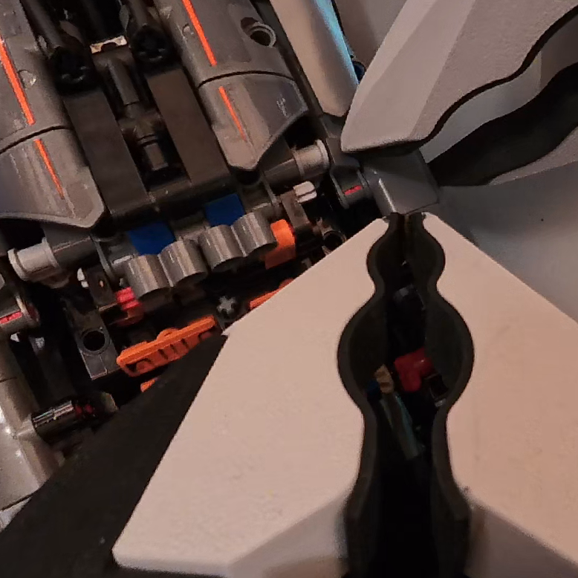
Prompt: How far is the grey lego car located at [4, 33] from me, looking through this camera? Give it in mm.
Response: 135

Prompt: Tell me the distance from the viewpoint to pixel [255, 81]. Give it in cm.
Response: 13.4

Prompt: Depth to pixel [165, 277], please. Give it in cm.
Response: 13.2

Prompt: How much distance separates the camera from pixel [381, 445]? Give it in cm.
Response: 13.7

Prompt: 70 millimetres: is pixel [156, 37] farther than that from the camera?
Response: Yep.

